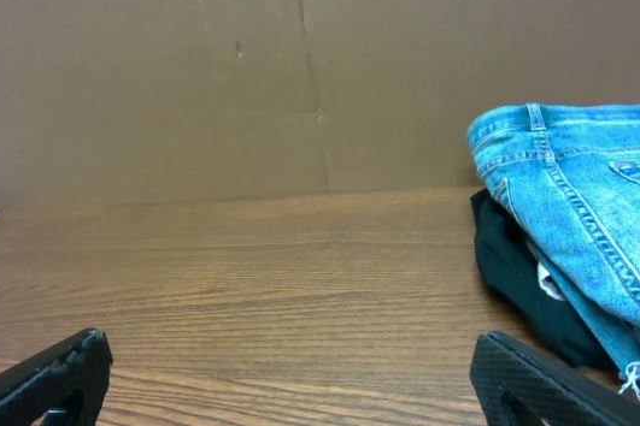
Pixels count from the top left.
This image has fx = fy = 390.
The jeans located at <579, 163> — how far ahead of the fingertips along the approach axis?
approximately 268 mm
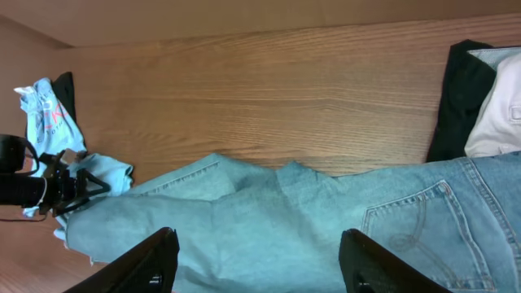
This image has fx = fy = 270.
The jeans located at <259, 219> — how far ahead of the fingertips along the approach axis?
approximately 275 mm
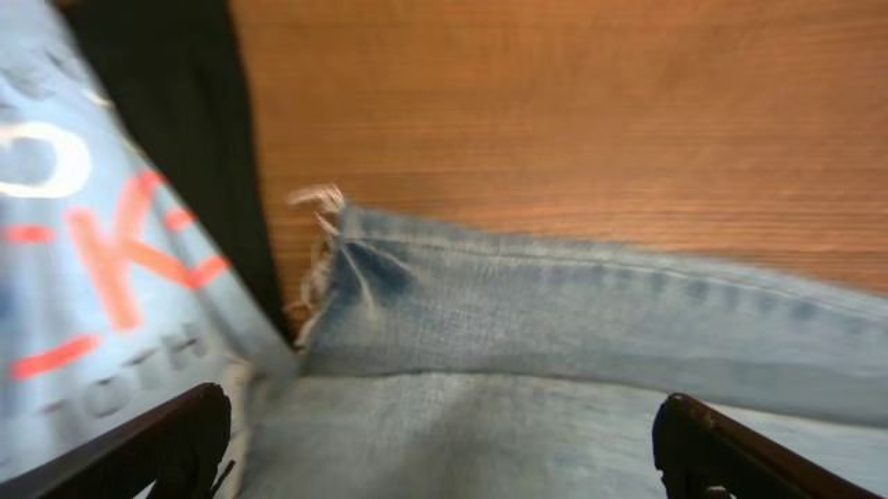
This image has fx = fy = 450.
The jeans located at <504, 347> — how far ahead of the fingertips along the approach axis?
approximately 90 mm
